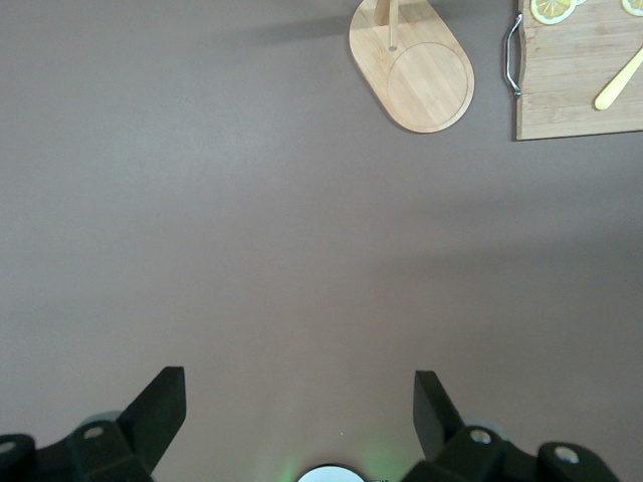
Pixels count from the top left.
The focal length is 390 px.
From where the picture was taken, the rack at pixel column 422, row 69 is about 56.8 cm away.
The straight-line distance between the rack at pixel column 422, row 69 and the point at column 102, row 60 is 48.0 cm.
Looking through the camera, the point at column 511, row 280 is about 63.9 cm away.
